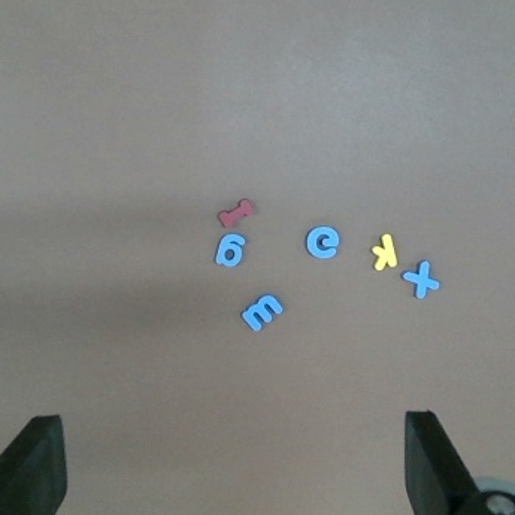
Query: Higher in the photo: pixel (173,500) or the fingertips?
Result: The fingertips
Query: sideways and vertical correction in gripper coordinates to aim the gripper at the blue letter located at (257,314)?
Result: 0.3 cm to the left; 9.0 cm down
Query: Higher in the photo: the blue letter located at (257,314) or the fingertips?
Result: The blue letter located at (257,314)
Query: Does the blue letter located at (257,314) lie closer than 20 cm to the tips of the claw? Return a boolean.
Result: False
